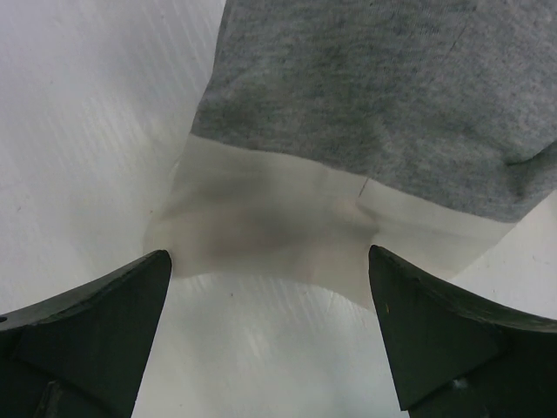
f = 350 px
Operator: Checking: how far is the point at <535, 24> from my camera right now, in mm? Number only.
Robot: 97
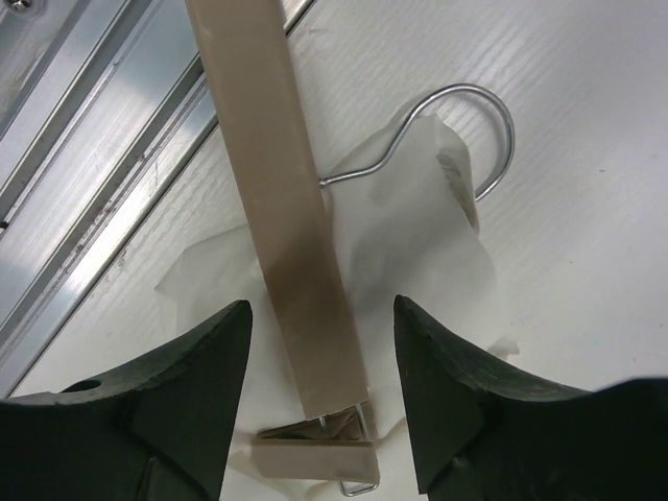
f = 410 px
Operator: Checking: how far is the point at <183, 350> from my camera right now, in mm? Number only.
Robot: 95
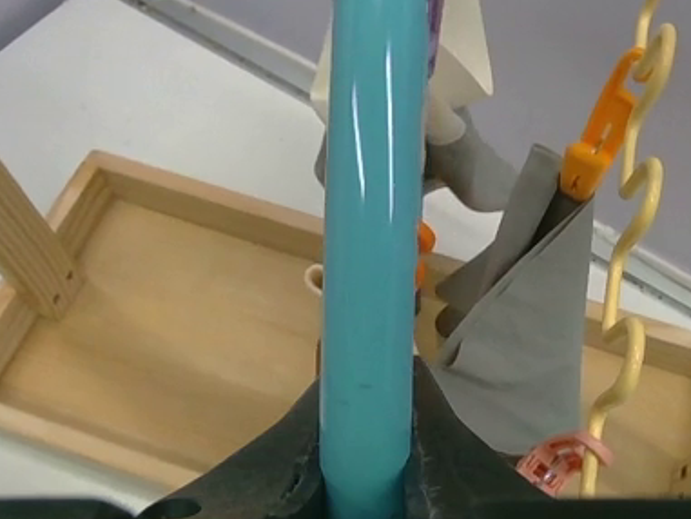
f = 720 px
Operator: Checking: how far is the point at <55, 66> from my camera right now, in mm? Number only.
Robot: 749
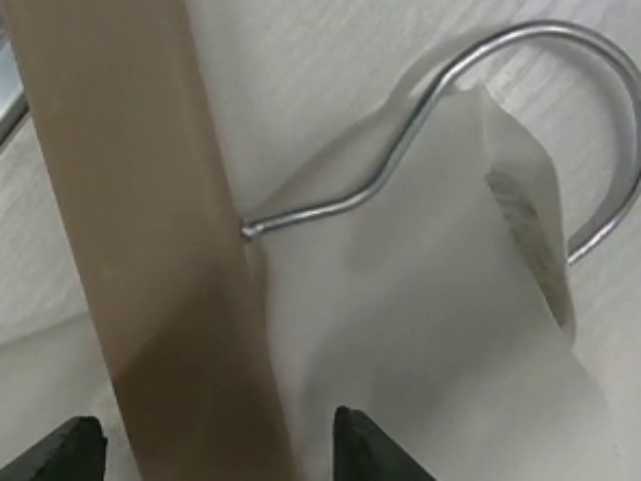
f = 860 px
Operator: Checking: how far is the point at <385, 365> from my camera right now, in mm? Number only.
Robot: 157
